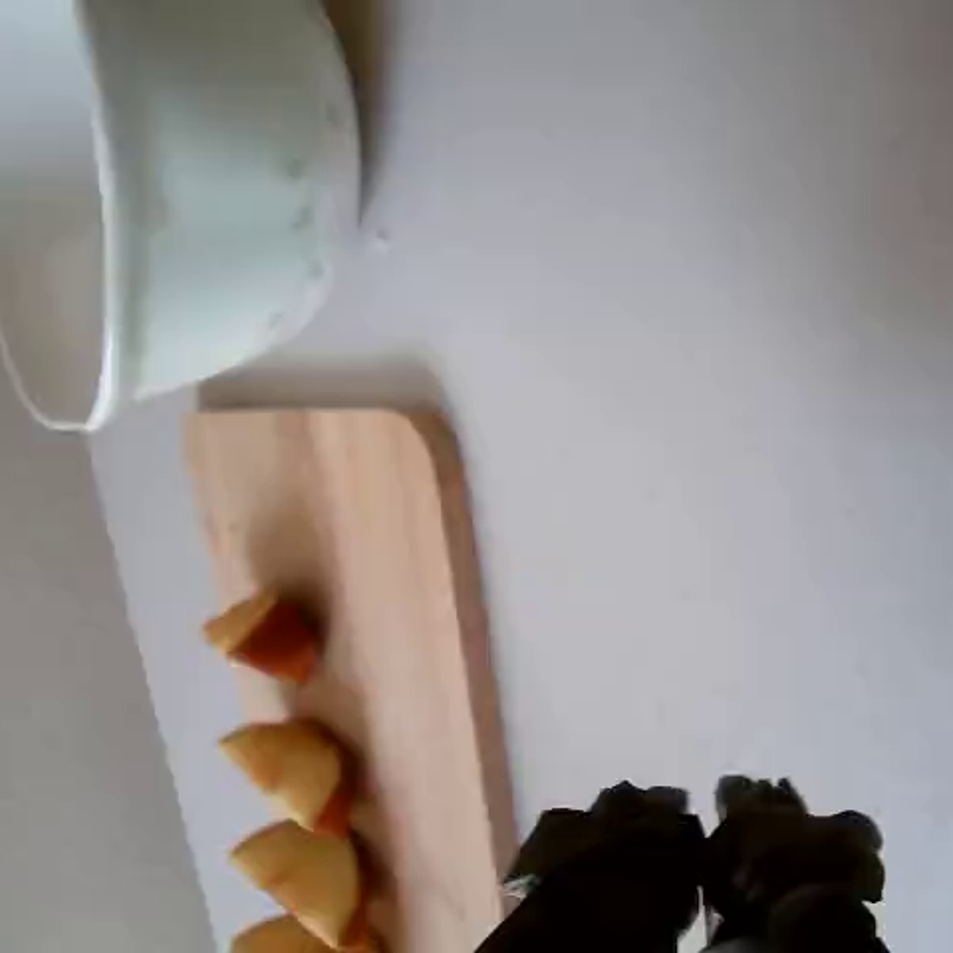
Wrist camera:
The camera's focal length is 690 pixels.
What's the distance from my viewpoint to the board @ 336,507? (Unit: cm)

Around 18.6 centimeters.

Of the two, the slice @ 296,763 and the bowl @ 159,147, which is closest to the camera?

The bowl.

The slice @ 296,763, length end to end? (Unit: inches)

Around 1.7 inches.

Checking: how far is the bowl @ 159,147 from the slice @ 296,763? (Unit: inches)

Around 7.1 inches.

